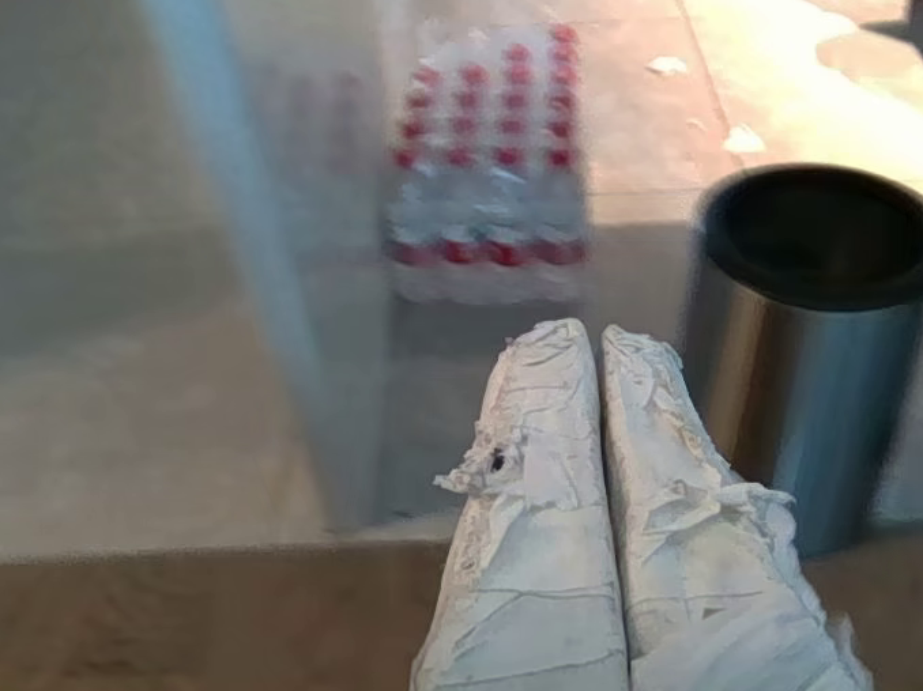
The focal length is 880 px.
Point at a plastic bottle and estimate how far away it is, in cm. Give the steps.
Position in the image: (557, 189)
Edge pixels: (557, 148), (560, 301)
Span in the image = √((560 - 557)² + (301 - 148)²) = 153 px
Physical span ≈ 20.1 cm
Distance = focal length · physical span / span in the image = 880 · 20.1 / 153 = 115.6 cm
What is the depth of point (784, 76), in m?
1.583
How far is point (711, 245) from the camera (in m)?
0.730
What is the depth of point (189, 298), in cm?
122.5
